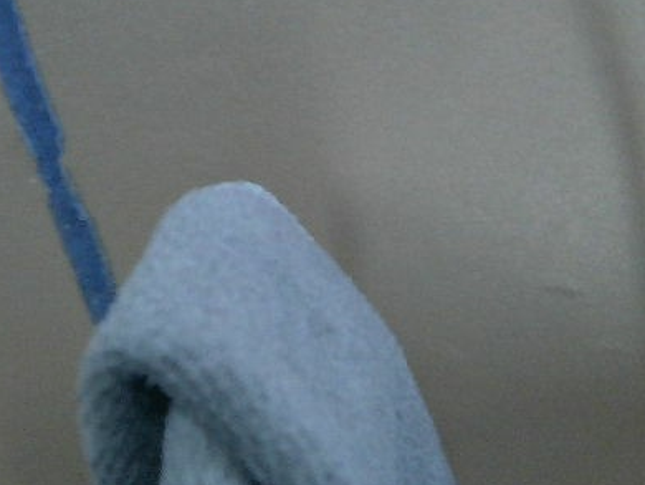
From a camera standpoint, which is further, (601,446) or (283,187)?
(601,446)

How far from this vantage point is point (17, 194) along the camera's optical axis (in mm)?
175

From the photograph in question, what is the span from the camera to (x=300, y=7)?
16.4 cm

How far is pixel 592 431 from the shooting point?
0.20 metres

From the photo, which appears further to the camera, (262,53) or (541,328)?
(541,328)

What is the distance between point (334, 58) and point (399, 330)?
0.218 feet

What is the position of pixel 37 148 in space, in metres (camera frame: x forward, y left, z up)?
(0.172, 0.066, 0.022)

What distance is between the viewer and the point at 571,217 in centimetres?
17.9

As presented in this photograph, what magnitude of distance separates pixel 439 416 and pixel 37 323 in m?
0.10

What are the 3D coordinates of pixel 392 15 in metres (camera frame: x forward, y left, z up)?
(0.165, -0.015, 0.049)

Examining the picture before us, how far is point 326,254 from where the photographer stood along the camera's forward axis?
180 mm

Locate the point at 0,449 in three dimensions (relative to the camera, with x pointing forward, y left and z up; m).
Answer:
(0.194, 0.083, -0.054)

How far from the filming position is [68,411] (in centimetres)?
19.2

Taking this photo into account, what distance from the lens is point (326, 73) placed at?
169 mm

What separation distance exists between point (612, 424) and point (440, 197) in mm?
74

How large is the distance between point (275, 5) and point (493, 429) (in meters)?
0.12

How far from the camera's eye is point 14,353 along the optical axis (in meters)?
0.19

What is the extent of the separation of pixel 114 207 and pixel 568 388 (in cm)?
11.8

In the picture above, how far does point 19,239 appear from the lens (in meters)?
0.18

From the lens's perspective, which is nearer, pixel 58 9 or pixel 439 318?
pixel 58 9

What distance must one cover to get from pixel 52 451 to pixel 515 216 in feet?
0.43
